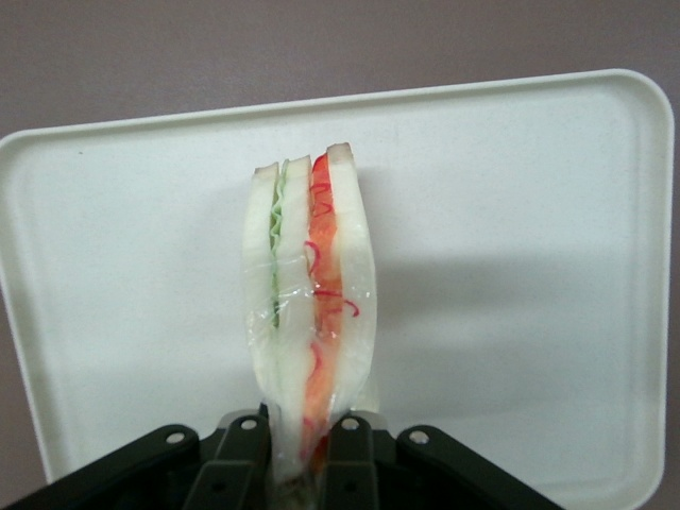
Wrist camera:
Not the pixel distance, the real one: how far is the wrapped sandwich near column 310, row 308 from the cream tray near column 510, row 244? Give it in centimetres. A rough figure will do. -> 15 centimetres
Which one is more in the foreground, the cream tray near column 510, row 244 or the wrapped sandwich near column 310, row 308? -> the wrapped sandwich
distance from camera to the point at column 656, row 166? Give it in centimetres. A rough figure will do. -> 24 centimetres
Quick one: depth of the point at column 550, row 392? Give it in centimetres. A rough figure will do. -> 26 centimetres
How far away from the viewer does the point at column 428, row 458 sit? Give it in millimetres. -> 101 millimetres
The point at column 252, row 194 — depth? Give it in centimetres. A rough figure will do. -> 17 centimetres
